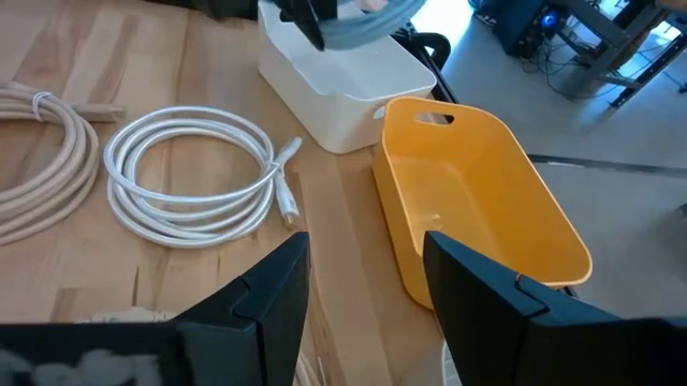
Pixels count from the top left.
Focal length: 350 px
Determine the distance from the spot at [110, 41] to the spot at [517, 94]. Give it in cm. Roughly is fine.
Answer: 311 centimetres
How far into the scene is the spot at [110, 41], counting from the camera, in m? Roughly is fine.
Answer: 0.39 metres
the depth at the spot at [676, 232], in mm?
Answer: 2283 millimetres
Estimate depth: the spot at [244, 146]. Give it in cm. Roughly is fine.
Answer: 35 centimetres
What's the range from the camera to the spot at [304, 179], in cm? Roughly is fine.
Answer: 35 centimetres
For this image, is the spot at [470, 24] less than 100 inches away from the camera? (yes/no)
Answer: no
